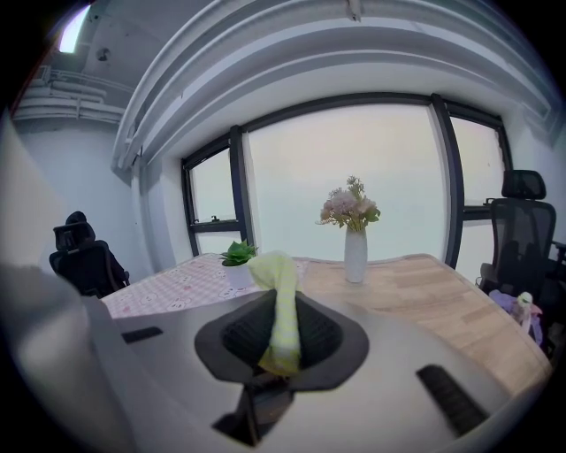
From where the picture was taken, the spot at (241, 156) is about 107.7 cm away.
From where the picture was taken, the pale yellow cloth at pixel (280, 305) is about 9.6 cm away.
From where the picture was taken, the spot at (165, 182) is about 120.8 cm away.
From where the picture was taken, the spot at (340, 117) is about 79.5 cm away.
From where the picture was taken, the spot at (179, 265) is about 66.8 cm away.
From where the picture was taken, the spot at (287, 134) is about 96.2 cm away.
